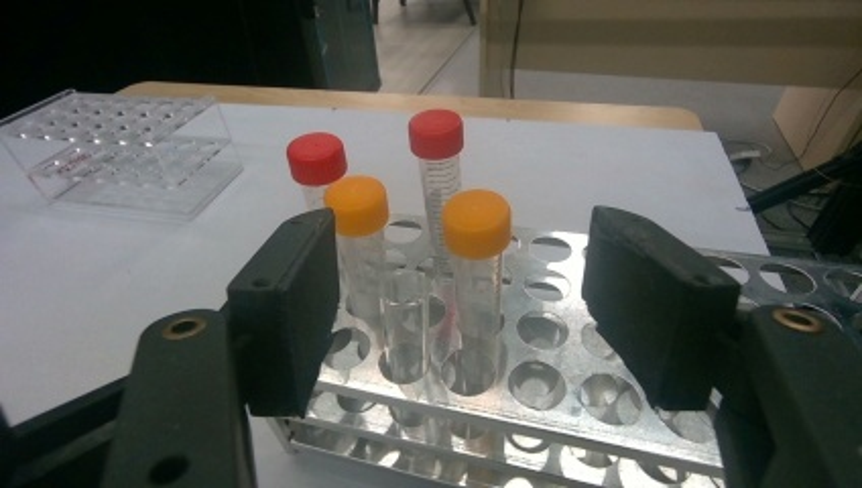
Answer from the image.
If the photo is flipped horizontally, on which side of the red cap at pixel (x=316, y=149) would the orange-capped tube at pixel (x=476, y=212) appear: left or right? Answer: Left
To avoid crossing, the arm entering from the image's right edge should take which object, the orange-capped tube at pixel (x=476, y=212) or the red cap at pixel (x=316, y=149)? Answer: The orange-capped tube
